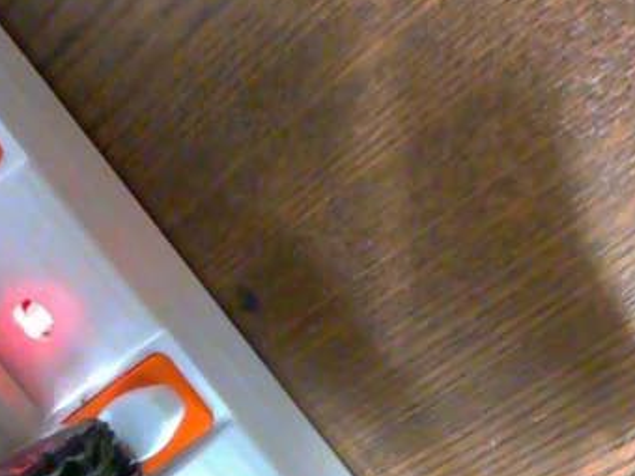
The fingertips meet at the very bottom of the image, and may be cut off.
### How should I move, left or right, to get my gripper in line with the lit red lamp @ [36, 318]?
Should be left.

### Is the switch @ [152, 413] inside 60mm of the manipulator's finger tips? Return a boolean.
true

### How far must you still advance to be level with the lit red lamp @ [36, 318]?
Something like 0.7cm.

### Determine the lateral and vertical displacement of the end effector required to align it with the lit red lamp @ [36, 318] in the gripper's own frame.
Move 5.7cm left and 2.0cm up.

